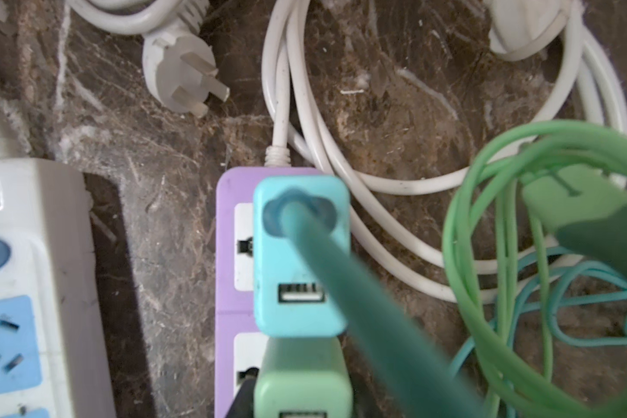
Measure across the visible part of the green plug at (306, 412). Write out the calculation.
Real size ≈ 2.5 cm
Edges: (254, 412), (351, 412)
Apparent size = 351 - 254 = 97 px
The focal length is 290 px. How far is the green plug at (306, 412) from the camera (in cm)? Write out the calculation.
Depth = focal length × real size / apparent size = 290 × 2.5 / 97 = 7.5 cm
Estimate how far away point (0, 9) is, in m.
0.145
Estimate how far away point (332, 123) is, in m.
0.154
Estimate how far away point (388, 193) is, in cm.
14.6
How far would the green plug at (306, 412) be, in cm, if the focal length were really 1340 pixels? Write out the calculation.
Depth = focal length × real size / apparent size = 1340 × 2.5 / 97 = 34.5 cm
